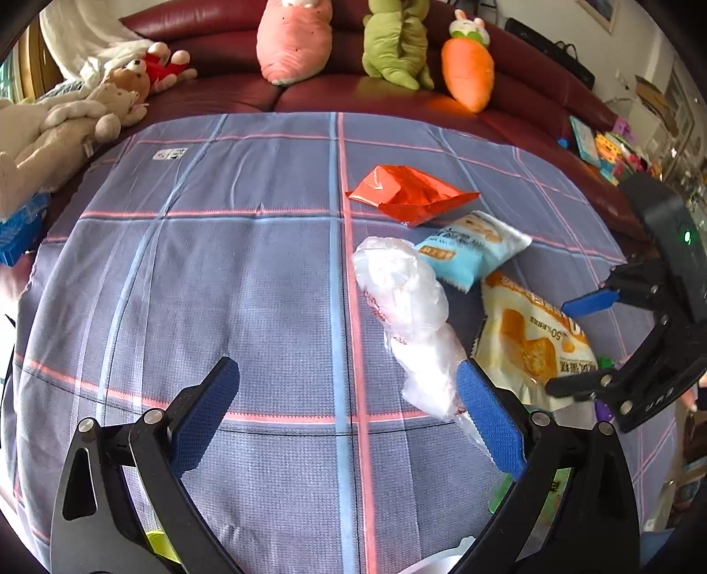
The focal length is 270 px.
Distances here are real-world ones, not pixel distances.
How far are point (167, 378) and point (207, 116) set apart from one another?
377mm

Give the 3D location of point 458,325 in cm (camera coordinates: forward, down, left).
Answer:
(17.9, 2.6, -7.8)

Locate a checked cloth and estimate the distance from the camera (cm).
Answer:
(220,264), 18.0 cm

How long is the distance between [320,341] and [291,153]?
217mm

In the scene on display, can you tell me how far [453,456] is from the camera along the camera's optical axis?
130mm

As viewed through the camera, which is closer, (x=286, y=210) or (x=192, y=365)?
(x=192, y=365)

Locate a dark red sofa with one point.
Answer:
[230, 58]

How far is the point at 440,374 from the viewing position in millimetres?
125

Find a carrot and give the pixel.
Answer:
[468, 66]

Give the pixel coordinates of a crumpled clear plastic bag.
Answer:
[410, 309]

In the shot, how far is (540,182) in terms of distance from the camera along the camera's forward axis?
1.170 ft

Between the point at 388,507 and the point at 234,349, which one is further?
the point at 234,349

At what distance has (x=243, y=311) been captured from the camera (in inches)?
6.45

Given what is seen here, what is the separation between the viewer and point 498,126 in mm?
743

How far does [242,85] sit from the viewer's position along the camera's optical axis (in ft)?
1.950

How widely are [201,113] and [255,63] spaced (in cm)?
46.7

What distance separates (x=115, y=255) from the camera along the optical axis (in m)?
0.168

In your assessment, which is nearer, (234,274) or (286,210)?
(234,274)

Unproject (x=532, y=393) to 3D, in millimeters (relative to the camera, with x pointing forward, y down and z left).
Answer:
(134, 66, -117)

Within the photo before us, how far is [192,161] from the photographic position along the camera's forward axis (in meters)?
0.247

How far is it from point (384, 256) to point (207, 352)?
0.116m
